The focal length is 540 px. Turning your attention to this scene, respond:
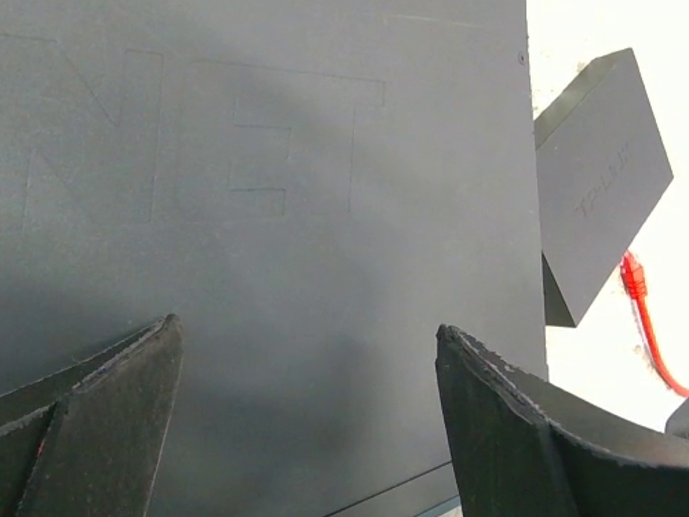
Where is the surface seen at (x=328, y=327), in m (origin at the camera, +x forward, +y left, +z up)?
(0.183, 0.006, -0.024)

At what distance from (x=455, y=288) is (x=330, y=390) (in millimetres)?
71

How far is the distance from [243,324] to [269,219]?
34mm

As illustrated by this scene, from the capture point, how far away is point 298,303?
17.6cm

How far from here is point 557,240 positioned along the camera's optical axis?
0.296 meters

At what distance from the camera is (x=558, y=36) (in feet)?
1.129

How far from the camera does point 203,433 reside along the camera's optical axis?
0.157m

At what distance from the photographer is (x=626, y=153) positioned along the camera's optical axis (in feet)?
1.123

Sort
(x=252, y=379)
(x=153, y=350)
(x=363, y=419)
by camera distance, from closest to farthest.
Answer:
1. (x=153, y=350)
2. (x=252, y=379)
3. (x=363, y=419)

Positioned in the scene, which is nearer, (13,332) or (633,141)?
(13,332)

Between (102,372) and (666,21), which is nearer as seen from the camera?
(102,372)

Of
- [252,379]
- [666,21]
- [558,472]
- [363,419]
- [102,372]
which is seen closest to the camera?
[558,472]

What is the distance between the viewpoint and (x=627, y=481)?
56mm

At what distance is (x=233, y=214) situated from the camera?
163mm

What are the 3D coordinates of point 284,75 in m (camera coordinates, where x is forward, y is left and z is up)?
(0.174, 0.019, 0.059)

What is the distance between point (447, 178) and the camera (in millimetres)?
218

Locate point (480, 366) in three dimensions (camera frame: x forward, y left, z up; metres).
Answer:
(0.111, -0.028, -0.022)

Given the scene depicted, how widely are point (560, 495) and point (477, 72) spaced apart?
19.4 cm

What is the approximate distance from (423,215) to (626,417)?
28.2 centimetres

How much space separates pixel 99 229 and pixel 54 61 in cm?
4.4

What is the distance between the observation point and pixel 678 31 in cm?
44.6

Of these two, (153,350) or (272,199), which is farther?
(272,199)

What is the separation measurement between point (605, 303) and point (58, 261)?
0.350 m
